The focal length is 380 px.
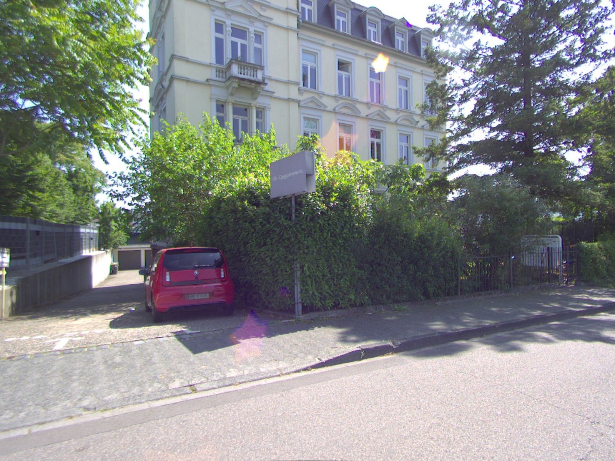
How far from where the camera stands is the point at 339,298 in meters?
7.61

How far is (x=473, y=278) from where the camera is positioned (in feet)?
37.2

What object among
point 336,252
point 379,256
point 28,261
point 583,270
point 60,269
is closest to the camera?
point 336,252

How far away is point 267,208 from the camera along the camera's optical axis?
7.70 m

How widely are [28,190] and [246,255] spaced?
21.1m

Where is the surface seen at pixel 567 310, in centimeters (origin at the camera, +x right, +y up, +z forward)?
(545, -160, 789)

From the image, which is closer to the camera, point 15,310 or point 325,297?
point 325,297

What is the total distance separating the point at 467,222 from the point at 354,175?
4.42m

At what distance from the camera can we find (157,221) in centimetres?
1195

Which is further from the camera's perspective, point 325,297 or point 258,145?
point 258,145

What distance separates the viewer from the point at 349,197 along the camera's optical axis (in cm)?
768

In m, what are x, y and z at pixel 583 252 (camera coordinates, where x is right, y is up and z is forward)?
(9.33, -0.71, 12.75)

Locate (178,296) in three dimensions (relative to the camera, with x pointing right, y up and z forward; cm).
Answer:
(-247, -121, 727)

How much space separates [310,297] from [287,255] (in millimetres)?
891

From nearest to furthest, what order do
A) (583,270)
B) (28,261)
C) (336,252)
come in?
(336,252) < (583,270) < (28,261)

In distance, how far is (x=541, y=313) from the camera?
7.48m

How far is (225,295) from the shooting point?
772 cm

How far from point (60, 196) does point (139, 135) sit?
23351mm

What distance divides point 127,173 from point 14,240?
5.20 meters

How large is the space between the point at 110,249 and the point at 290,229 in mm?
40694

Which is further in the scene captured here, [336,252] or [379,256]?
[379,256]

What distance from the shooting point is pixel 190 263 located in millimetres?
7502

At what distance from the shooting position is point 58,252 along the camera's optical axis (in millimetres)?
19315
